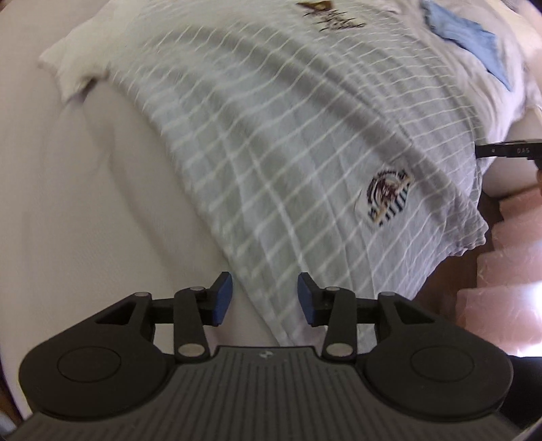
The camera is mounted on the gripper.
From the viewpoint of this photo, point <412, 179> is 21.9 cm away.
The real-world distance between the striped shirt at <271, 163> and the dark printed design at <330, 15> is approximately 31.0 cm.
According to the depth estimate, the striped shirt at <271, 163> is 19.2 cm from the camera.
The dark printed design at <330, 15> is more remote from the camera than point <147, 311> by 20.9 cm.
